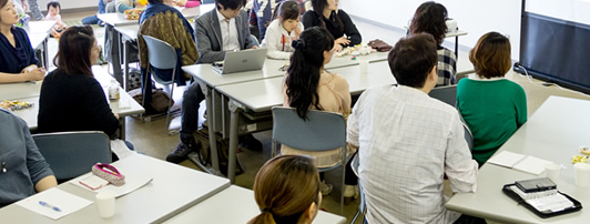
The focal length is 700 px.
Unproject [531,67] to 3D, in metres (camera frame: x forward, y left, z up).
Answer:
(7.51, -2.61, 0.50)

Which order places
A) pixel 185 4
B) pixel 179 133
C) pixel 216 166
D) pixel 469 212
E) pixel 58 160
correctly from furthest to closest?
pixel 185 4, pixel 179 133, pixel 216 166, pixel 58 160, pixel 469 212

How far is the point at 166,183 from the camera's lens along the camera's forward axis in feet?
9.91

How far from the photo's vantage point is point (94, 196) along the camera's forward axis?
2921 mm

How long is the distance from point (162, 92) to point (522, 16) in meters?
3.92

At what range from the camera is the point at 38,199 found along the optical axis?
290 centimetres

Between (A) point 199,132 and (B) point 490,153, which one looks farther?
(A) point 199,132

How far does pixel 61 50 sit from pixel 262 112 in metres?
1.40

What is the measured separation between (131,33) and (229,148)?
2.21m

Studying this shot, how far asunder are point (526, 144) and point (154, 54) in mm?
3301

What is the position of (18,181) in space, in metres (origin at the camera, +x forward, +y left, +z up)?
(3.22, 1.20, -0.30)

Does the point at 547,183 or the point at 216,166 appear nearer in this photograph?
the point at 547,183

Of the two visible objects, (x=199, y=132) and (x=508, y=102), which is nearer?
(x=508, y=102)

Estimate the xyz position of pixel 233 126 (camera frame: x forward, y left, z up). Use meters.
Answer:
(4.50, 0.38, -0.10)

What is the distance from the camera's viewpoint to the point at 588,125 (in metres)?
3.66

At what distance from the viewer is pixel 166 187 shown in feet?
9.76

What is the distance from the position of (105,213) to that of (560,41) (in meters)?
5.60

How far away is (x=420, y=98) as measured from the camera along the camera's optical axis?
2.83m

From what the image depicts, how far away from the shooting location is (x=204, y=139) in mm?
5050

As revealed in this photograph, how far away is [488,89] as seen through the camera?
3.50 m

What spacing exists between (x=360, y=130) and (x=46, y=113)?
1.69 m

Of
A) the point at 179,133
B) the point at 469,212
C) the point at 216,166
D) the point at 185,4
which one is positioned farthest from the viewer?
the point at 185,4

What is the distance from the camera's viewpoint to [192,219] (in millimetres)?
2732
